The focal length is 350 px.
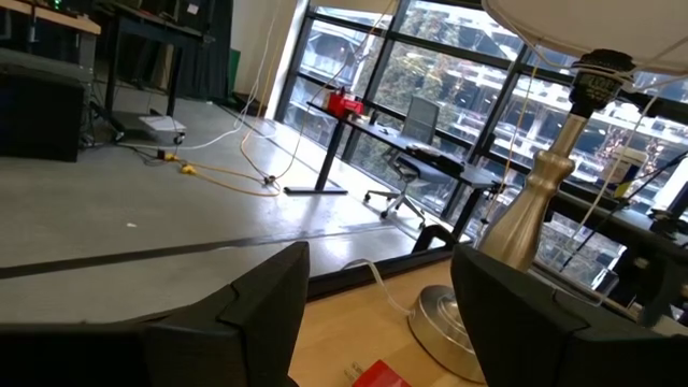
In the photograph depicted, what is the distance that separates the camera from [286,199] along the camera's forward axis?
9.290ft

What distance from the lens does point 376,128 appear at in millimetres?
2599

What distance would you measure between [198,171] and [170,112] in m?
0.902

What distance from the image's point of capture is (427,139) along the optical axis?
3.371 meters

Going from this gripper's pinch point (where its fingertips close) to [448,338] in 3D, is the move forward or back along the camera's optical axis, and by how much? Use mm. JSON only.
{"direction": "forward", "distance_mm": 274}

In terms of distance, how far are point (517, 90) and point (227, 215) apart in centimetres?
280.4

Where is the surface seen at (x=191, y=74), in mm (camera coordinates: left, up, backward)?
(1924, 1520, -4292)

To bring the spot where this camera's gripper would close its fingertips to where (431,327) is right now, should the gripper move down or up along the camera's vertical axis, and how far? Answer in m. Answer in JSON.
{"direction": "down", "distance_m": 0.130}

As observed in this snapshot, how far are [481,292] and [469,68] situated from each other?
3884 millimetres

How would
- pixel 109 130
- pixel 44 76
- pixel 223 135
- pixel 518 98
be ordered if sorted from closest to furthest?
pixel 44 76 → pixel 109 130 → pixel 518 98 → pixel 223 135

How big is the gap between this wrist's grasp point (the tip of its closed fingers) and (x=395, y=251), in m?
2.599

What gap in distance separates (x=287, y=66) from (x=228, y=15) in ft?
3.151

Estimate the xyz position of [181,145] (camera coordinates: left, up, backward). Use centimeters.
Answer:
(147.5, 45.9, -308.3)

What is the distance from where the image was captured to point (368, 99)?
4235mm

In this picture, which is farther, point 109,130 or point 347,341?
point 109,130

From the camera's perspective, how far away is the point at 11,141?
1.984 metres

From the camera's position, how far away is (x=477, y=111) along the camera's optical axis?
3.478 m

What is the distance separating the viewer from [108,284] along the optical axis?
1404 mm

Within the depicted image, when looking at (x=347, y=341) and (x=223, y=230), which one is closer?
(x=347, y=341)

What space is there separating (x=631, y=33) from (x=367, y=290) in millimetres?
376

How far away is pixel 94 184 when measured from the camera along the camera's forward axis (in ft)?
6.721

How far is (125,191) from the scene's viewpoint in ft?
6.880

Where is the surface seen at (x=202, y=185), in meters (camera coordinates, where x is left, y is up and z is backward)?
(1.055, 0.087, -2.537)

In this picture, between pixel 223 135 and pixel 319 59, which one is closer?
pixel 223 135

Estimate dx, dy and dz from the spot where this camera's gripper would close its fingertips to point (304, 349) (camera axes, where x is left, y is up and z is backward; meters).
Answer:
(0.051, -0.127, -0.223)

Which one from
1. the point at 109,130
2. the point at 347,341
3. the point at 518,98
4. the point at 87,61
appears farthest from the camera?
the point at 518,98

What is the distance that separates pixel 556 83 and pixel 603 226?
2.559m
